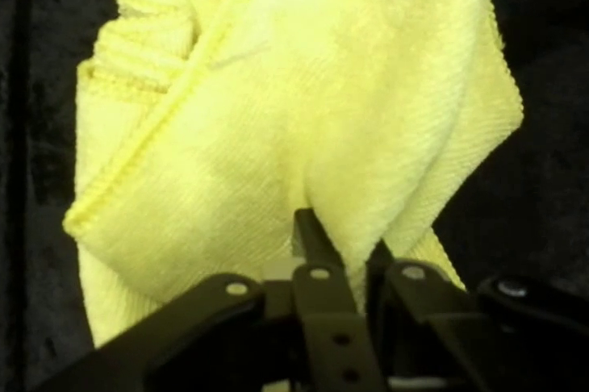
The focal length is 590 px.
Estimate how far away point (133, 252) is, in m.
0.159
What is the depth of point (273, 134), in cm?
15.9
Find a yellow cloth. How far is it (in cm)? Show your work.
Position in the image: (297, 82)
Endpoints: (77, 135), (500, 52)
Span in pixels = √((500 - 77)² + (135 - 52)²) = 431 px
True span ≈ 11.4 cm
Distance from the camera = focal length · true span / span in pixels = 590 · 11.4 / 431 = 15.6 cm
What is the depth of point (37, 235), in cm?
21.5
